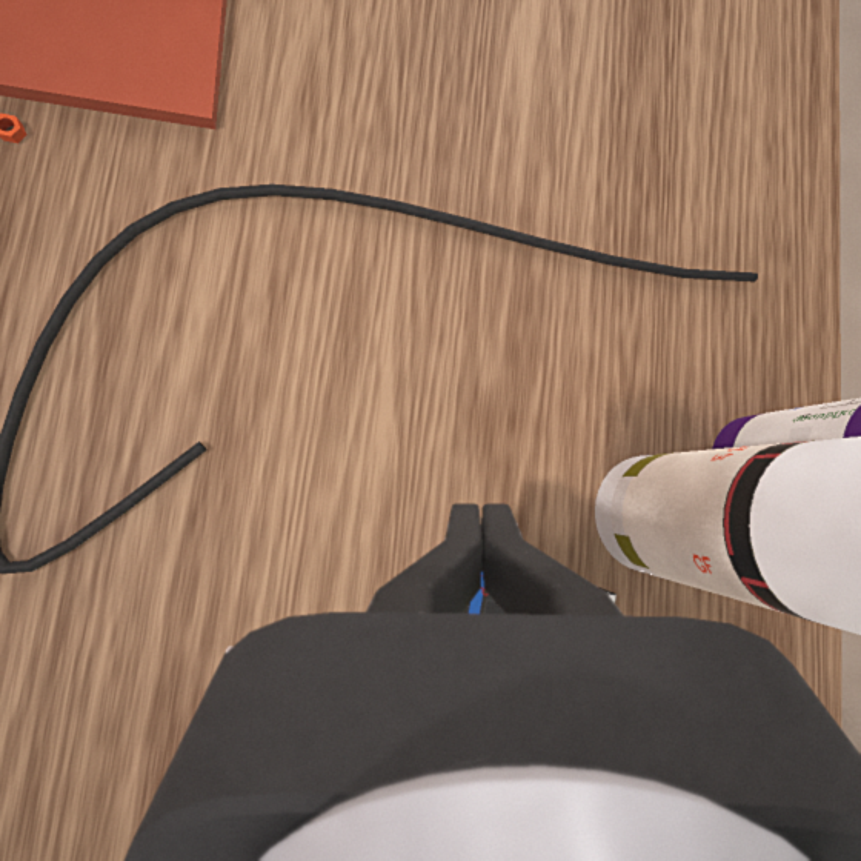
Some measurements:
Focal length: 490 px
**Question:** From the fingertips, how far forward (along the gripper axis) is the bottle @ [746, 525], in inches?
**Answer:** 0.7 in

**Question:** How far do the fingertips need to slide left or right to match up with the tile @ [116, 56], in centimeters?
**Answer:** 16.3 cm to the left

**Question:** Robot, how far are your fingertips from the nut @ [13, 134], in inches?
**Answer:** 10.3 in

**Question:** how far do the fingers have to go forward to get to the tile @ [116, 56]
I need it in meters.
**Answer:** 0.153 m

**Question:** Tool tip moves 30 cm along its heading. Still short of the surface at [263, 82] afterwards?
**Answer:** Nope

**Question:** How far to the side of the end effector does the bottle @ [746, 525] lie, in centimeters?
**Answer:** 8.8 cm to the right

